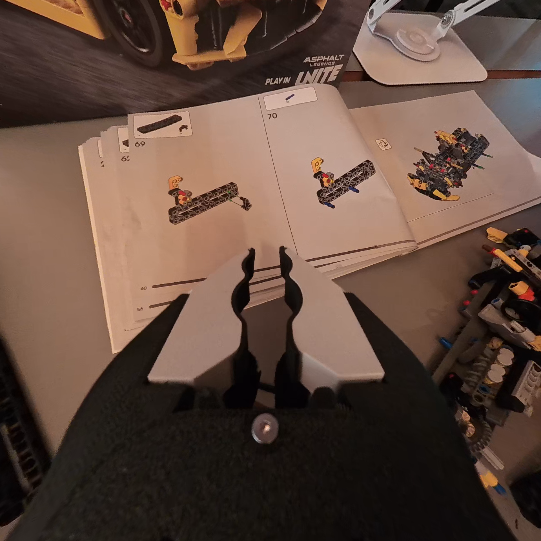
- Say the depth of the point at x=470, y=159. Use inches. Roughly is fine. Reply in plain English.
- The distance between the lens and the point at x=470, y=159 is 11 inches.
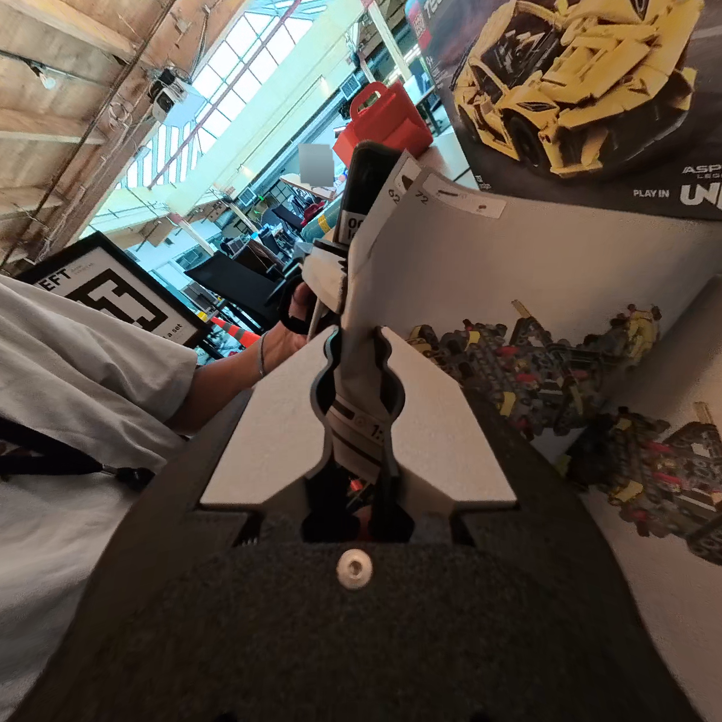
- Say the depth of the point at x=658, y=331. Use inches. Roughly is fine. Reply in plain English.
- The distance between the lens and the point at x=658, y=331 is 6 inches.
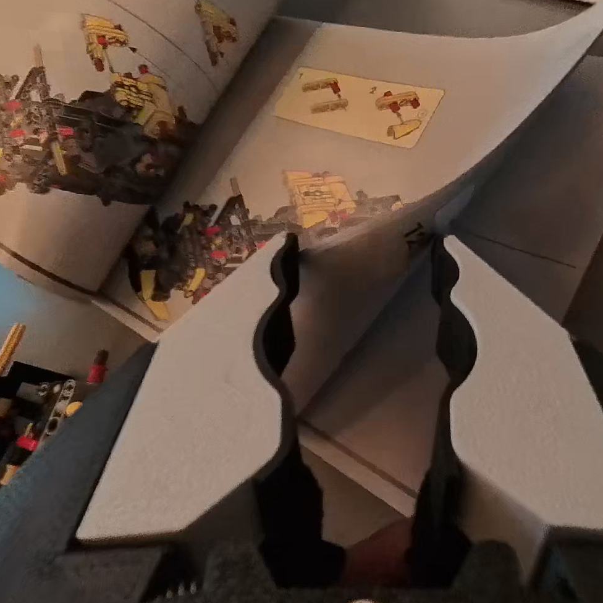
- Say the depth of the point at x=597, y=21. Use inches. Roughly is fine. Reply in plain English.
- The distance between the lens and the point at x=597, y=21 is 7 inches.
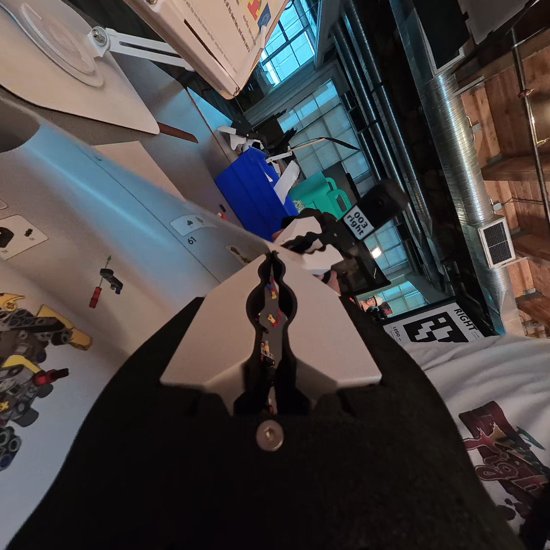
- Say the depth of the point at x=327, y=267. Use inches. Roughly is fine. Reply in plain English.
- The distance between the lens and the point at x=327, y=267 is 10 inches.
